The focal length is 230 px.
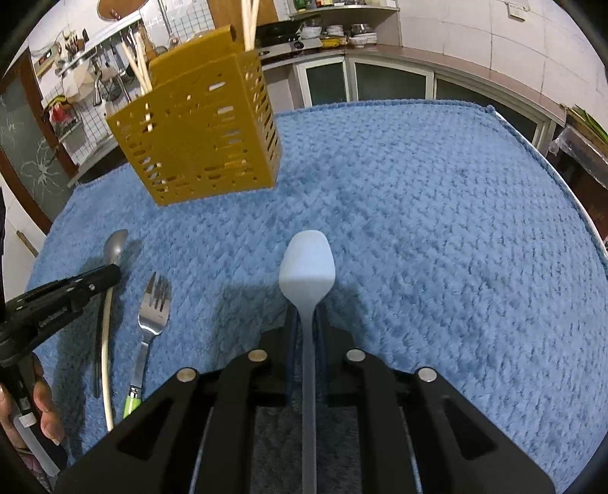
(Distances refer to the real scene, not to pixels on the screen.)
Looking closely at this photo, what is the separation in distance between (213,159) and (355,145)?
148 mm

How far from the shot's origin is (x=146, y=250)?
19.2 centimetres

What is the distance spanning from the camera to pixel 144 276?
6.82 inches

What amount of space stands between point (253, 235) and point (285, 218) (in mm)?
29

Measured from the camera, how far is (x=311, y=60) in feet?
2.823

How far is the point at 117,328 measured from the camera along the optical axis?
0.476 feet

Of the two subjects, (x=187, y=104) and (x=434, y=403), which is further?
(x=187, y=104)

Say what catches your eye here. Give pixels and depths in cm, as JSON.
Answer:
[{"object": "fork", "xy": [154, 312], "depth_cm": 14.1}, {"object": "white spoon", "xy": [307, 262], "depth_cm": 12.7}, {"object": "blue towel", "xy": [437, 228], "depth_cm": 15.3}]

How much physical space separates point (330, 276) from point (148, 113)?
0.650 feet

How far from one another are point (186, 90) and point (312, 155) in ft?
0.470

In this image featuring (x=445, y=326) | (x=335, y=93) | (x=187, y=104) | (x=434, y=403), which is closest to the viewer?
(x=434, y=403)

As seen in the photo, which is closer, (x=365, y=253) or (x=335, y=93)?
(x=365, y=253)

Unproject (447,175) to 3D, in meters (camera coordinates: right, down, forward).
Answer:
(0.136, -0.071, 0.186)

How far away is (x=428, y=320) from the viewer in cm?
11.7

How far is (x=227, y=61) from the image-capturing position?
0.387 ft

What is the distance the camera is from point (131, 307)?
6.13 inches

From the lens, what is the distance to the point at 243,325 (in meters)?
0.136

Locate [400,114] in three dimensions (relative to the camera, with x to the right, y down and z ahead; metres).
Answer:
(0.136, -0.193, 0.274)
